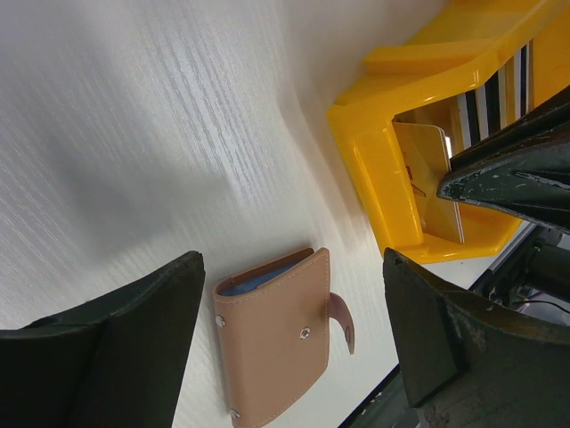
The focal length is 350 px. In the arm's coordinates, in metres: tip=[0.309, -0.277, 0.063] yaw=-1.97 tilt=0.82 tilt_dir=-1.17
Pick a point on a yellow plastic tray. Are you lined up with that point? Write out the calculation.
Yellow plastic tray: pixel (436, 64)
Where the gripper would land, going straight down: (238, 227)
Gap right in the picture ≈ 0.082 m
Gap up in the picture ≈ 0.080 m
Picture right, in the arm's axes = (cos(yaw), sin(yaw)) = (cos(-1.97), sin(-1.97)) = (-0.389, -0.921)
Picture up, in the arm's axes = (-sin(yaw), cos(yaw)) = (0.921, -0.389)
Move = gap right × picture right + gap up × picture up = 0.082 × (-0.389, -0.921) + 0.080 × (0.921, -0.389) = (0.042, -0.107) m
Goal = tip + move = (0.309, -0.277) + (0.042, -0.107) = (0.351, -0.384) m
Distance to move = √(0.042² + (-0.107)²) = 0.115 m
Lined up (within 0.02 m)? 0.115 ≥ 0.02, so no
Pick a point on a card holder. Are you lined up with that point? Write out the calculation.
Card holder: pixel (273, 308)
Where the gripper would land, going straight down: (238, 227)
Gap right in the picture ≈ 0.011 m
Gap up in the picture ≈ -0.046 m
Picture right, in the arm's axes = (cos(yaw), sin(yaw)) = (cos(-1.97), sin(-1.97)) = (-0.389, -0.921)
Picture up, in the arm's axes = (-sin(yaw), cos(yaw)) = (0.921, -0.389)
Move = gap right × picture right + gap up × picture up = 0.011 × (-0.389, -0.921) + (-0.046) × (0.921, -0.389) = (-0.047, 0.008) m
Goal = tip + move = (0.309, -0.277) + (-0.047, 0.008) = (0.262, -0.269) m
Distance to move = √((-0.047)² + 0.008²) = 0.048 m
Lined up (within 0.02 m)? 0.048 ≥ 0.02, so no
